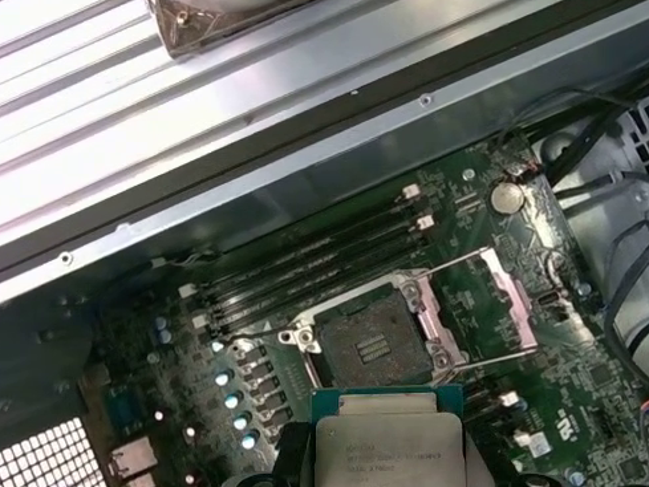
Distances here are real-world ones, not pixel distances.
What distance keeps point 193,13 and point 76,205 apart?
15.3 cm

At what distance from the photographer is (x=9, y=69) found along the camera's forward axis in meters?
0.384

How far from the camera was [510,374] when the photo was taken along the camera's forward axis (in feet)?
1.038

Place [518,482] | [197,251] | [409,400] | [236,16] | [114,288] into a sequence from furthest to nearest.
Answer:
[236,16], [197,251], [114,288], [409,400], [518,482]

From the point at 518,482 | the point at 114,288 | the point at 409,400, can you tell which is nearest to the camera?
the point at 518,482

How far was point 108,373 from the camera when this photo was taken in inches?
12.35

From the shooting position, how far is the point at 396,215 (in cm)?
32.6

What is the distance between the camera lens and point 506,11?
0.352 m

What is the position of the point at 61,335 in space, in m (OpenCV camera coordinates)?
(-0.130, 0.045, 0.267)

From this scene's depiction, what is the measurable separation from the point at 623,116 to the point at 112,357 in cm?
35.5

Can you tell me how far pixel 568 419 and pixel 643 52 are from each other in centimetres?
21.9

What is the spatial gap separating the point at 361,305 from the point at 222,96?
0.572 feet

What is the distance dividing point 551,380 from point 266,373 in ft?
0.574

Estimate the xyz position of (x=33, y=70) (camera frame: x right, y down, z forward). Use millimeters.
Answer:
(-205, -122, 382)

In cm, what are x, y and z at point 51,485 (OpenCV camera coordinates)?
(-13.0, 11.5, 25.6)

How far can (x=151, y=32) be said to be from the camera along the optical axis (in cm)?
37.9

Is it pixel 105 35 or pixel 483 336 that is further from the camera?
pixel 105 35

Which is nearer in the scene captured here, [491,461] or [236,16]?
[491,461]

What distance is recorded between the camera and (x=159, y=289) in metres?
0.338

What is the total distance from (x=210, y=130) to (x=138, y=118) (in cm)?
5.2

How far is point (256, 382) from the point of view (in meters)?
0.328

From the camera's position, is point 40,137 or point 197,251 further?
point 40,137

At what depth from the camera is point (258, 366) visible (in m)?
0.324
